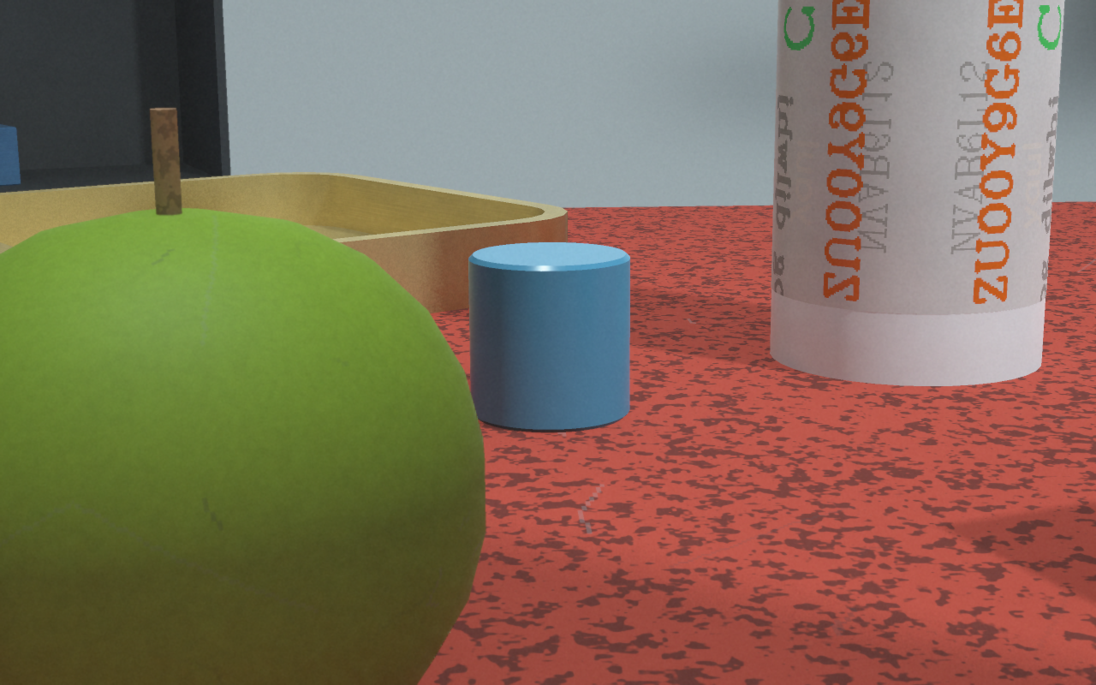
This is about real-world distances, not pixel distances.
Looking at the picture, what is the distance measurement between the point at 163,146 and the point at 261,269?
0.060 ft

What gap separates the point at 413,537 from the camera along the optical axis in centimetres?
14.0

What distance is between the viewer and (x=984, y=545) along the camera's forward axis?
224 mm

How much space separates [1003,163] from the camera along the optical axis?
1.021ft

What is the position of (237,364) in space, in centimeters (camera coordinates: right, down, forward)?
(-2.6, 0.2, 13.3)

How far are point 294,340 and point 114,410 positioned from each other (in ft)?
0.055

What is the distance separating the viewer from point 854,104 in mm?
312

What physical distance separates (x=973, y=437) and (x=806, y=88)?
83 mm

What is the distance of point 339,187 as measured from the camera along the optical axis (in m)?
0.529

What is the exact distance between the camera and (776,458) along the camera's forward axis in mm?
268

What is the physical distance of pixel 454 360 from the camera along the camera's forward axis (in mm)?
158

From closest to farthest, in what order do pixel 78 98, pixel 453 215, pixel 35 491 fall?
pixel 35 491, pixel 453 215, pixel 78 98

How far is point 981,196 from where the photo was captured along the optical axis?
31.1cm

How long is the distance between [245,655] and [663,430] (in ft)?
0.530

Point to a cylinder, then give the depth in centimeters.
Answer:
(550, 336), 28.0 centimeters

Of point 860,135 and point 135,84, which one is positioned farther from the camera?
point 135,84

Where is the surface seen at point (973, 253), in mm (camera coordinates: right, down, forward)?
(85, -18, 313)

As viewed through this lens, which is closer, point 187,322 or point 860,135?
point 187,322
